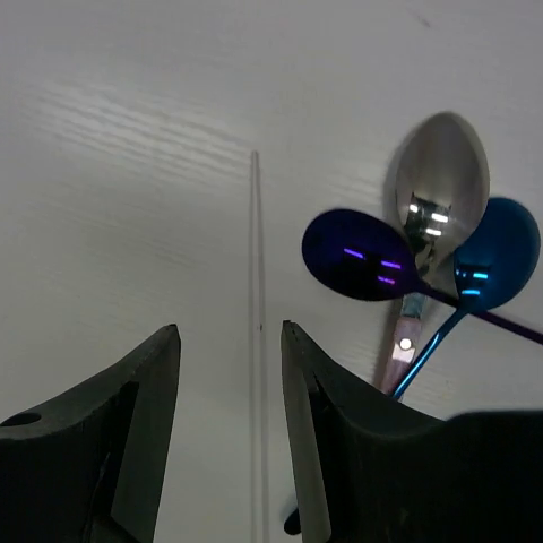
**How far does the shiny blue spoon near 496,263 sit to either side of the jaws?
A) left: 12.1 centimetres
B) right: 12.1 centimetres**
B

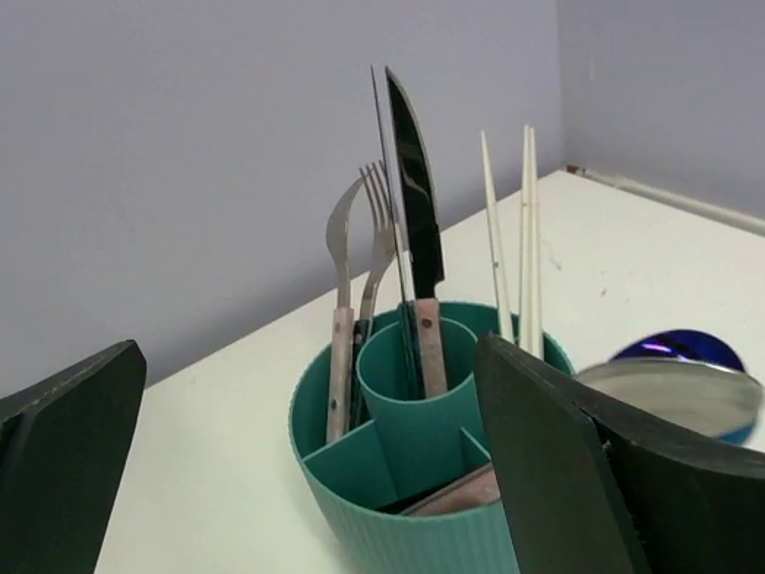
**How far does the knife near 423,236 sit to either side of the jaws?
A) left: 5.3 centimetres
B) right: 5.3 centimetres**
B

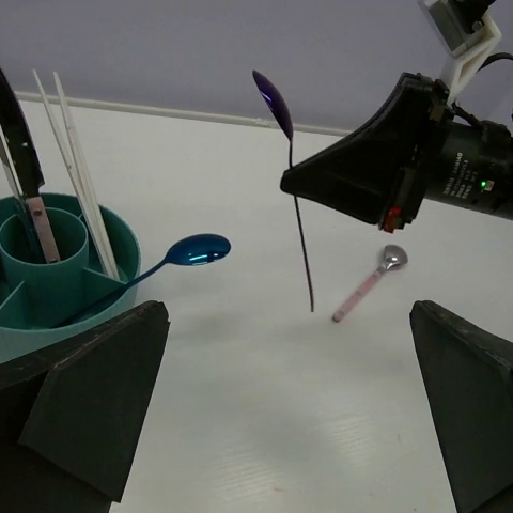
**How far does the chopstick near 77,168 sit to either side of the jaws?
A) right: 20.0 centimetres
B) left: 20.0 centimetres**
B

